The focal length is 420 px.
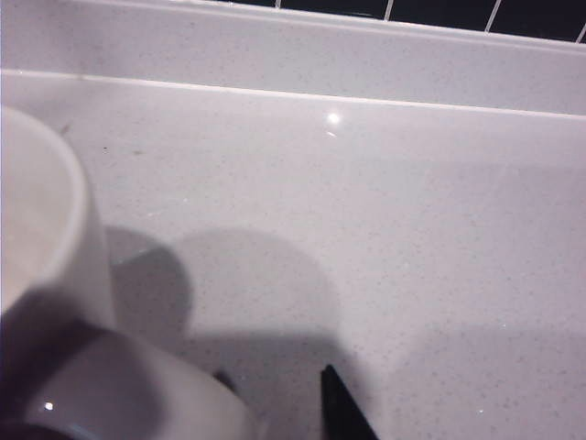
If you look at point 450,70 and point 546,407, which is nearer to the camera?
point 546,407

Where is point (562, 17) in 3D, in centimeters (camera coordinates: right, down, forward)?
(19.6, -14.9, 30.8)

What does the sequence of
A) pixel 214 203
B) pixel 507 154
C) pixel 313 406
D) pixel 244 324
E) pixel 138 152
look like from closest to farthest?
pixel 313 406 < pixel 244 324 < pixel 214 203 < pixel 138 152 < pixel 507 154

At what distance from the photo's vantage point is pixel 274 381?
151 millimetres

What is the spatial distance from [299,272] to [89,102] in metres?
0.187

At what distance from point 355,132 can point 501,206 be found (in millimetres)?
104

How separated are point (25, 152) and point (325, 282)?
0.126 meters

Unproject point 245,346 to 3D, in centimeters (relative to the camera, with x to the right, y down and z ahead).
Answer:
(-2.0, 4.9, 15.9)

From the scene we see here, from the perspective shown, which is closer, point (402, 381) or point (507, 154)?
point (402, 381)

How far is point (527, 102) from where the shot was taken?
333 millimetres

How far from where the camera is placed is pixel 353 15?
0.293 metres

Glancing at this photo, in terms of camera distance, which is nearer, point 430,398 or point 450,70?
point 430,398

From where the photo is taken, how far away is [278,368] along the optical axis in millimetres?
155

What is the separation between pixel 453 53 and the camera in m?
0.301

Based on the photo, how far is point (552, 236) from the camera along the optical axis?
0.233 m

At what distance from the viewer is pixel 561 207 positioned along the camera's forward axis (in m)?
0.255

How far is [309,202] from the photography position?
8.95 inches

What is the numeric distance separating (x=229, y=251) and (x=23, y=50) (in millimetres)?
209

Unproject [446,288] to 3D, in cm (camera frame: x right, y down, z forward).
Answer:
(6.9, 3.2, 19.4)

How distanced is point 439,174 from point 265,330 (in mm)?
159

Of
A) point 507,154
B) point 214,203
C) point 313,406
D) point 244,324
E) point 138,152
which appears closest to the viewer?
point 313,406

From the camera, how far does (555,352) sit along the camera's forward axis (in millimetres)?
176

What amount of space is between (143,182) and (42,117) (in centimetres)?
8.8
